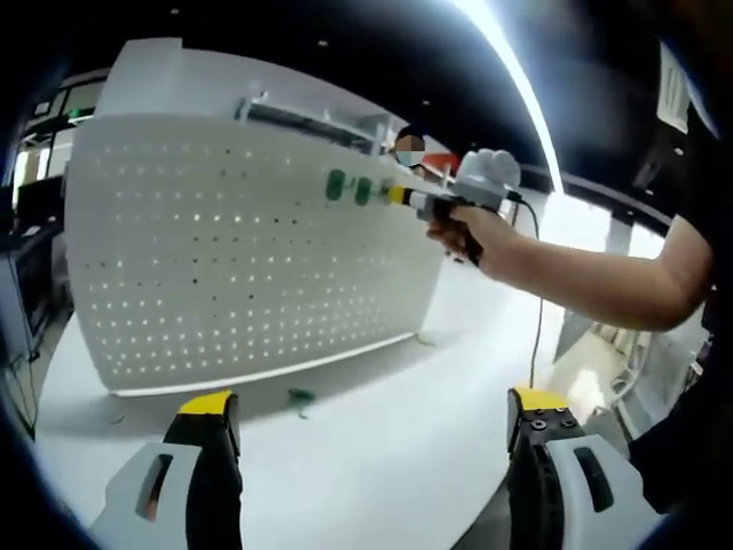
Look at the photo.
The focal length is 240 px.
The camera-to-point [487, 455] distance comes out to 27.6 centimeters.
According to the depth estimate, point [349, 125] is 277.8 centimeters from the camera.
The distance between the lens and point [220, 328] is 28.3 centimeters.
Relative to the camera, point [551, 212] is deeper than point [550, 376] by 349.2 centimeters.
